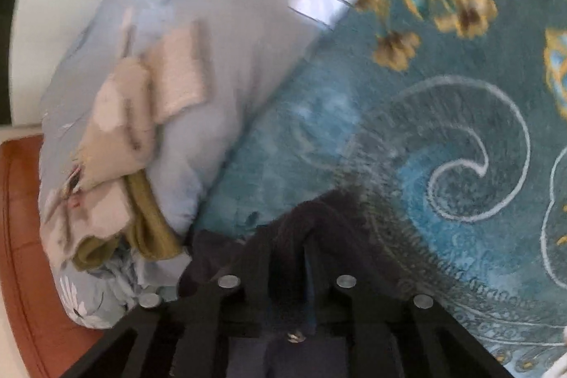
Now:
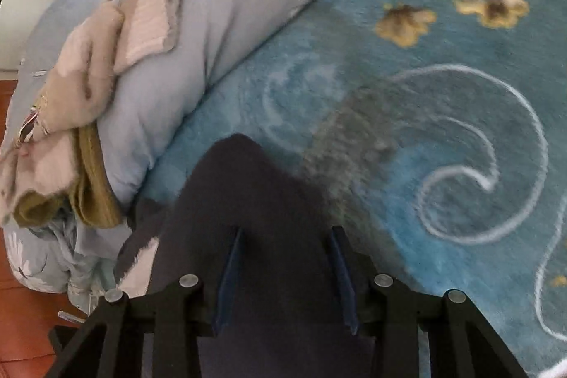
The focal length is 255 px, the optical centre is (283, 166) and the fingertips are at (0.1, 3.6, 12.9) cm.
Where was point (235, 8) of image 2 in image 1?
[256, 58]
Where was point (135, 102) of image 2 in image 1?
[182, 147]
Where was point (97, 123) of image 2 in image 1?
[146, 169]
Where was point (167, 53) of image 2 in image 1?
[204, 103]
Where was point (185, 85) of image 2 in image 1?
[225, 128]
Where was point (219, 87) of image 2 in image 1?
[254, 125]
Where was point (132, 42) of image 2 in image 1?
[169, 96]
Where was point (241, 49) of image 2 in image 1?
[267, 91]
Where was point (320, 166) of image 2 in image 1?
[349, 178]
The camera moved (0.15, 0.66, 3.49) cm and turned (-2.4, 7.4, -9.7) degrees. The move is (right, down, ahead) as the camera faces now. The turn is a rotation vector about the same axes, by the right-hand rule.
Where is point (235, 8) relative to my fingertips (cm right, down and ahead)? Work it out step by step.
Match in image 1: (256, 58)
Lens distortion: too large to triangulate
Depth by eye: about 13.0 cm
Right of the camera: about -2.9 cm
Down from the camera: about -9.5 cm
From the fingertips = (right, down, depth) - fingertips = (-2.9, -9.5, 13.0) - (0.1, 3.6, 12.9) = (-3.0, -13.1, 0.1) cm
Between the fingers? no
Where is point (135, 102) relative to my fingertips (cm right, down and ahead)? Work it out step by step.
Match in image 1: (182, 147)
Lens distortion: too large to triangulate
Depth by eye: about 17.4 cm
Right of the camera: about -11.7 cm
Down from the camera: about -5.1 cm
From the fingertips = (right, down, depth) - fingertips = (-11.7, -5.1, 17.4) - (0.1, 3.6, 12.9) = (-11.8, -8.7, 4.5) cm
Between the fingers? no
